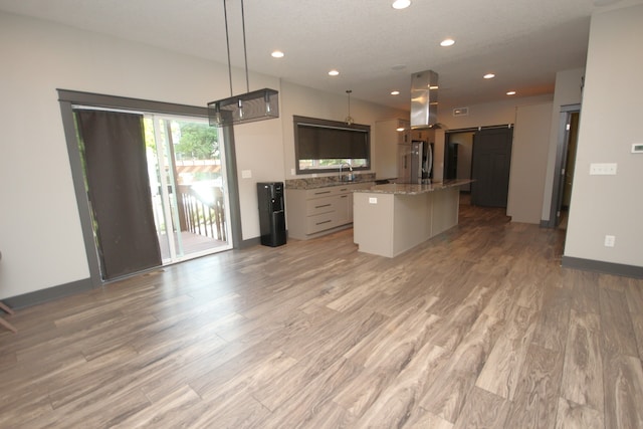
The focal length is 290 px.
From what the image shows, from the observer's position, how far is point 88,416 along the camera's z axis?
159 cm

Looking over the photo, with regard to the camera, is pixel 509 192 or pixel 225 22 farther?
pixel 509 192

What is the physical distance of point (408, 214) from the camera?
4.22 m

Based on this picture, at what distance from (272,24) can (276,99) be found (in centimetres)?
110

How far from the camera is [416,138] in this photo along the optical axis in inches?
289

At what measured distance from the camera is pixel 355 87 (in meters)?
5.79

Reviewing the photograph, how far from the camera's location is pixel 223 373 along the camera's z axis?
1892 millimetres

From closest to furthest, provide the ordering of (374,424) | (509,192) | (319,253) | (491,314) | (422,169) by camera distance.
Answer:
1. (374,424)
2. (491,314)
3. (319,253)
4. (509,192)
5. (422,169)

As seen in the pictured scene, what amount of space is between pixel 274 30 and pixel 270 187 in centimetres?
216

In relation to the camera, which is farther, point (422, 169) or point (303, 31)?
point (422, 169)

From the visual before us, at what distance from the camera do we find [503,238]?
479 centimetres

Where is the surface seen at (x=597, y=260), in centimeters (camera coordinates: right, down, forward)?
(317, 53, 329)

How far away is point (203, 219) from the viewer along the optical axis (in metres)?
5.06

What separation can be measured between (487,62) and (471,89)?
1890mm

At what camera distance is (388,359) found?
1.97m

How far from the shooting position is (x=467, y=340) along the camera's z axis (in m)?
2.14

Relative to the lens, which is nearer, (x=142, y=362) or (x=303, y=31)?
(x=142, y=362)

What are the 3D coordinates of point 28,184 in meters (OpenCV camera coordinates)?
(-2.87, -0.29, 2.80)

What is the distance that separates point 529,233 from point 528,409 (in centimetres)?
442

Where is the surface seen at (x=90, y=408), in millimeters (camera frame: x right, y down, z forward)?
(-1325, 1114, 1647)

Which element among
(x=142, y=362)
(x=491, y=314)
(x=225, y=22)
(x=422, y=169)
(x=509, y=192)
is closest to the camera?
(x=142, y=362)

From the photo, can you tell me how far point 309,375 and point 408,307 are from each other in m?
1.19

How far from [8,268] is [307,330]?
2.97 metres
